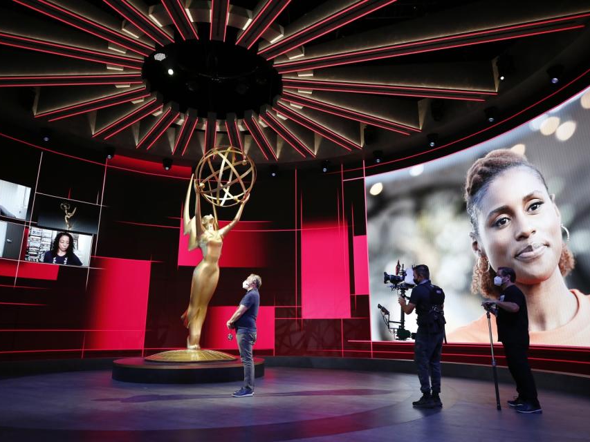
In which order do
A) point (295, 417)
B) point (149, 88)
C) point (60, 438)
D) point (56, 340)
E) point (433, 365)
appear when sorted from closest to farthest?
point (60, 438) → point (295, 417) → point (433, 365) → point (149, 88) → point (56, 340)

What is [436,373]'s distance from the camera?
192 inches

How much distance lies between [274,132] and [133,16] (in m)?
5.43

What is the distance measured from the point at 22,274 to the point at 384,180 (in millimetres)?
8187

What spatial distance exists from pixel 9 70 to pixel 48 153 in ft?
10.0

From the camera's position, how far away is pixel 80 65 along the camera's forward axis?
6951 millimetres

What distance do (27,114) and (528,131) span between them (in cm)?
946

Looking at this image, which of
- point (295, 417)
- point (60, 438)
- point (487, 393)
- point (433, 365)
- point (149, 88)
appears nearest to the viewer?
point (60, 438)

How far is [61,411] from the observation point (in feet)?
14.3

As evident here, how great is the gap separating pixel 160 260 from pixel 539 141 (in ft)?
28.1

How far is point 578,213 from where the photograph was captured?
21.9 feet

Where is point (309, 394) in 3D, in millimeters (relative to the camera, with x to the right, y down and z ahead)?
(192, 2296, 5772)

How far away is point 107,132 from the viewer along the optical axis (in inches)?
369

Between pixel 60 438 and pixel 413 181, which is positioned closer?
pixel 60 438

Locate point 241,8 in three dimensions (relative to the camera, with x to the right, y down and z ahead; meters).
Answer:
(-0.72, -2.88, 5.88)

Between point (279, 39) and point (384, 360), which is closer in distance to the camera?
point (279, 39)

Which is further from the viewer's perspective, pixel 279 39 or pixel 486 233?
pixel 486 233

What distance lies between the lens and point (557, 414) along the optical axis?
4486 mm

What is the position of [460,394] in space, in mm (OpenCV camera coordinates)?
(2213, 2321, 5859)

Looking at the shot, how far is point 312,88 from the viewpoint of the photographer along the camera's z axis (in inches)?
285

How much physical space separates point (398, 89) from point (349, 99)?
124 cm

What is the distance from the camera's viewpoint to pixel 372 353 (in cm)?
997

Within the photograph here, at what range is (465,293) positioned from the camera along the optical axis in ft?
27.8
